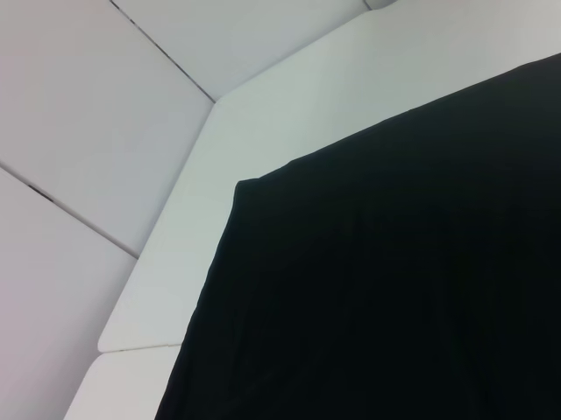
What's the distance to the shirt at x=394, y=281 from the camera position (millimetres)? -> Around 488 mm
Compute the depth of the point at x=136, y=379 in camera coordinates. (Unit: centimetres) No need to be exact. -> Around 70 cm
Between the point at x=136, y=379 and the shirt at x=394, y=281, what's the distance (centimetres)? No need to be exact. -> Around 39 cm
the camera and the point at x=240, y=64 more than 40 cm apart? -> Yes
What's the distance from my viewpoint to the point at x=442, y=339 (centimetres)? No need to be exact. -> Around 42 cm
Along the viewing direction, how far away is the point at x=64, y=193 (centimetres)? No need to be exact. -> Around 86 cm
